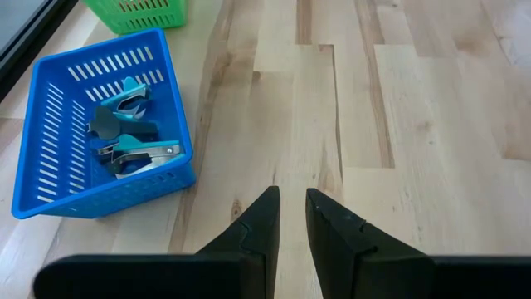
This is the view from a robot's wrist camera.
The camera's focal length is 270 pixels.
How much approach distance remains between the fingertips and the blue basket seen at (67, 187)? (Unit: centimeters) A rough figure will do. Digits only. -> 9
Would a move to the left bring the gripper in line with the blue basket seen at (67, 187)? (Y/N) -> Y
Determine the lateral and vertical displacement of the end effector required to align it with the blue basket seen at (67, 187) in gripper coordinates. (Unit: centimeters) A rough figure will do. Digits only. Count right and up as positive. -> -17, -4
